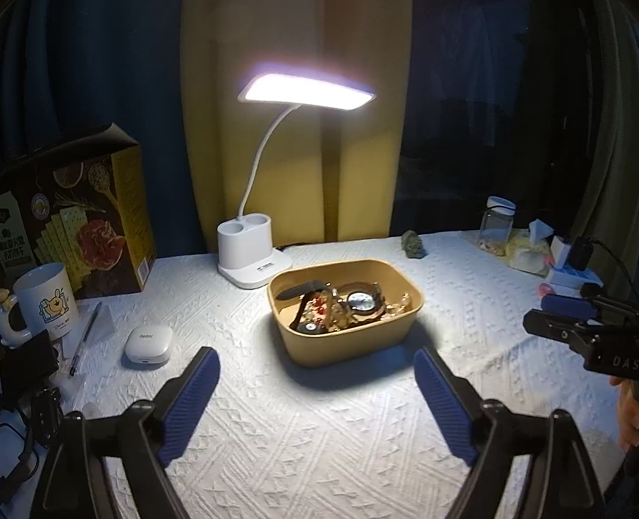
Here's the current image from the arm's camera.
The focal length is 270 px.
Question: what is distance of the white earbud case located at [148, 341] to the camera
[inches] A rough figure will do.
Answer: around 10 in

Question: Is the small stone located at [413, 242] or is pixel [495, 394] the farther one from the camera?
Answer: the small stone located at [413, 242]

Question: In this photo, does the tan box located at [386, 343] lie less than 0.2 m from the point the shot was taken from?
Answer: no

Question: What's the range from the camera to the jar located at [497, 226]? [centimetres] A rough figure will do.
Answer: around 48 cm

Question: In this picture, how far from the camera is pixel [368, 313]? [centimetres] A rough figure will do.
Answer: around 33 cm

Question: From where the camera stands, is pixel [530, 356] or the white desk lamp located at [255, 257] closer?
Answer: pixel [530, 356]

